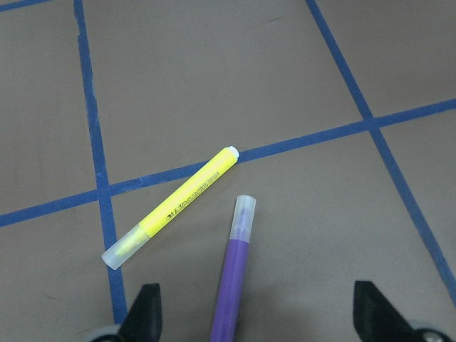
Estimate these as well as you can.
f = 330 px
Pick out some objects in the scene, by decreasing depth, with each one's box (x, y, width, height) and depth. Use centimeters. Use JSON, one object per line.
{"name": "yellow marker", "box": [102, 146, 137, 123], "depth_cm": 24.5}
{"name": "purple marker", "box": [210, 195, 46, 147], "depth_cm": 22.5}

